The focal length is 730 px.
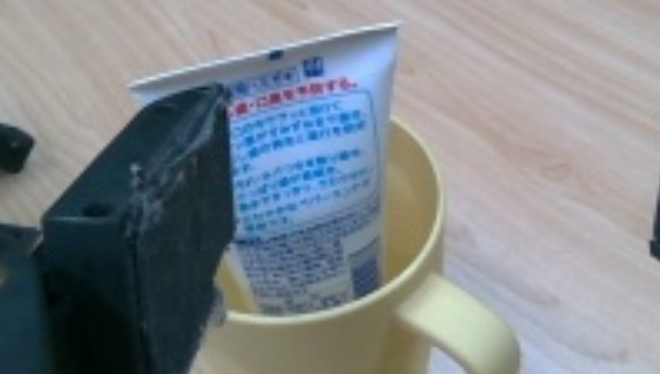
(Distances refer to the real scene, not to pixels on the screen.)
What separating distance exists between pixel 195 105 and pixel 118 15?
0.407 m

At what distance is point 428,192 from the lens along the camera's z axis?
221 mm

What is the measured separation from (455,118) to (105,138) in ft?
0.607

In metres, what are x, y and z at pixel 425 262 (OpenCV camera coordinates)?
(0.025, 0.019, 0.192)

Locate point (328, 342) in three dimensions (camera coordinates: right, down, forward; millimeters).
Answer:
(0, 39, 190)

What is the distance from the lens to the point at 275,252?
0.632ft

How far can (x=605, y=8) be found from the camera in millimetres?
425

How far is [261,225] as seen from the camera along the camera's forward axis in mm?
186

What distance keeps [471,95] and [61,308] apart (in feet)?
1.085

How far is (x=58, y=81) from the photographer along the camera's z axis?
0.434 meters

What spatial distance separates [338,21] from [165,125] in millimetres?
364

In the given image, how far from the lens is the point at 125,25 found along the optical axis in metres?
0.467

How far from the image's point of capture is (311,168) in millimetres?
181

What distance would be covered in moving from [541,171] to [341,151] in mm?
187

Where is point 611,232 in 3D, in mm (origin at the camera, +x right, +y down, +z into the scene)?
(124, 20, 312)

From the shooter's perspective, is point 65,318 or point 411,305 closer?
point 65,318

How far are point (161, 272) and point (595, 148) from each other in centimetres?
30.6

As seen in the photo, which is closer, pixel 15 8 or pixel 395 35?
pixel 395 35

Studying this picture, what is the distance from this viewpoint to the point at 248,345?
7.57 inches

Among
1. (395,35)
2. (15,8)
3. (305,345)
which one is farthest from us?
(15,8)

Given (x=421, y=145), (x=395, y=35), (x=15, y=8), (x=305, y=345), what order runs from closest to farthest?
(x=395, y=35) → (x=305, y=345) → (x=421, y=145) → (x=15, y=8)

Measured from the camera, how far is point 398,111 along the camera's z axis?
38.2 centimetres

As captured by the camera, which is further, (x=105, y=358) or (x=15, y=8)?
(x=15, y=8)
